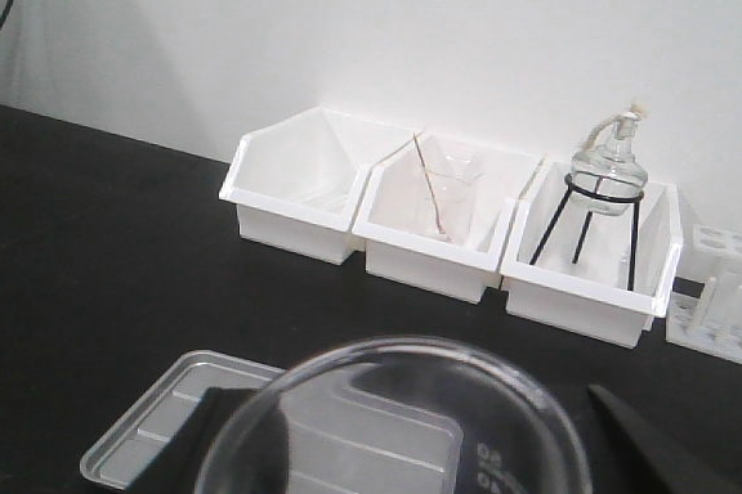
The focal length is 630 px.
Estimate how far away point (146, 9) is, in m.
0.902
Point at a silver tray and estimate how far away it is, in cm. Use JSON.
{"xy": [142, 432], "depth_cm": 43.8}
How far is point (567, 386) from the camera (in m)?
0.564
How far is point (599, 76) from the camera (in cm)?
74.1
